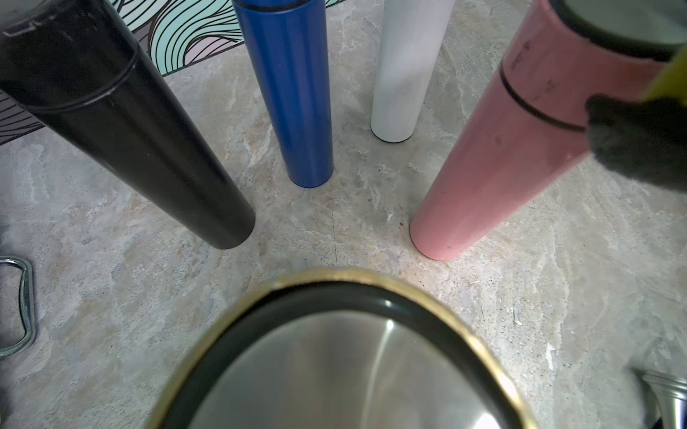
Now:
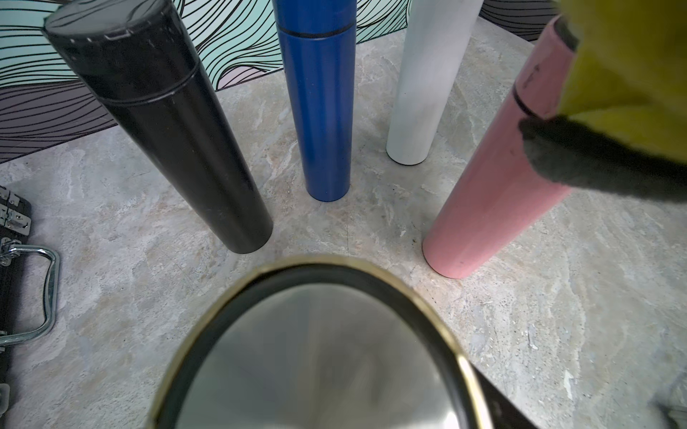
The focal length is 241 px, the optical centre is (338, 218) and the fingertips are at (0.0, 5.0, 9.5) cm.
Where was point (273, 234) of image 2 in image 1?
[256, 226]
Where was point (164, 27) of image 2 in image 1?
[81, 13]
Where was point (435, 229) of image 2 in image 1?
[423, 212]
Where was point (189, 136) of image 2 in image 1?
[142, 139]
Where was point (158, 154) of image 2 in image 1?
[110, 161]
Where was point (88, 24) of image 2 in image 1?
out of view
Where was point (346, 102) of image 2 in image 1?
[320, 83]
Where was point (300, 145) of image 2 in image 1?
[276, 131]
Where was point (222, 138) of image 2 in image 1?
[183, 135]
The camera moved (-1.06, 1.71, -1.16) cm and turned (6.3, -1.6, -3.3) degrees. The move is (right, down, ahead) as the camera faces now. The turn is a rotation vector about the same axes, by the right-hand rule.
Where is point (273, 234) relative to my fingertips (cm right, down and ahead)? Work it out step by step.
Same point in image 1: (256, 226)
Lens distortion: small
Corrected for the turn = (256, 226) rotated by (-6.3, 1.6, 3.3) degrees = (262, 248)
Parallax in y = 248 − 234 = 14 px
Pixels from centre = 248 − 218 = 30 px
Depth = (focal length × move down − pixels from centre × move ahead) / parallax = (241 × 1.71 − 30 × (-1.16)) / 14 = (412.11 − (-34.8)) / 14 = 446.91 / 14 = 31.9 cm
Right of the camera ≈ -8.6 cm
Down from the camera ≈ 1.9 cm
Offset = (right, down, depth) − fingertips = (-8.6, 1.9, 31.9) − (0.0, 5.0, 9.5) = (-8.6, -3.1, 22.4) cm
Would the fingertips close on that exact spot? no
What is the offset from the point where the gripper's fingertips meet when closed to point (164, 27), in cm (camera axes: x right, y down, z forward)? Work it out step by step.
Same point in image 1: (81, 13)
Lens distortion: small
Corrected for the turn = (81, 13) rotated by (-6.3, 1.6, 3.3) degrees = (125, 47)
Parallax in x = 125 − 164 = -39 px
Pixels from centre = 125 − 338 = -213 px
Depth = (focal length × move right − pixels from centre × move ahead) / parallax = (241 × (-1.06) − (-213) × (-1.16)) / (-39) = (-255.46 − 247.08) / (-39) = -502.54 / (-39) = 12.9 cm
Right of the camera ≈ -9.3 cm
Down from the camera ≈ -9.6 cm
Offset = (right, down, depth) − fingertips = (-9.3, -9.6, 12.9) − (0.0, 5.0, 9.5) = (-9.3, -14.6, 3.4) cm
Would the fingertips close on that exact spot? no
